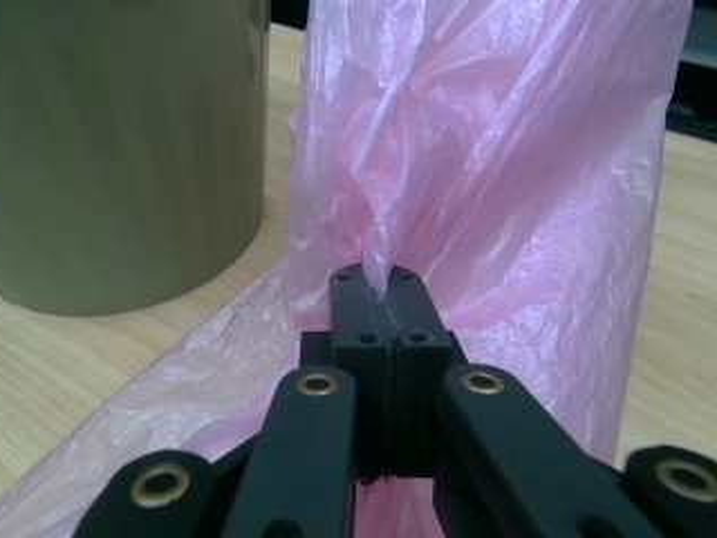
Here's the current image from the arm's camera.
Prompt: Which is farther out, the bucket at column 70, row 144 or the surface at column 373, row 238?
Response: the bucket at column 70, row 144

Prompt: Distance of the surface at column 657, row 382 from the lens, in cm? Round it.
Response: 23 cm

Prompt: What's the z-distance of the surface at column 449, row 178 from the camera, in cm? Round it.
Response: 13 cm

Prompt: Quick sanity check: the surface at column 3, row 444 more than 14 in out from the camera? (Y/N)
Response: N

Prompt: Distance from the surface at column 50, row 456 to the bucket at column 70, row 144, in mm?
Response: 117 mm

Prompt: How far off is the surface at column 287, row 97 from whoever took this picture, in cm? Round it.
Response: 40 cm

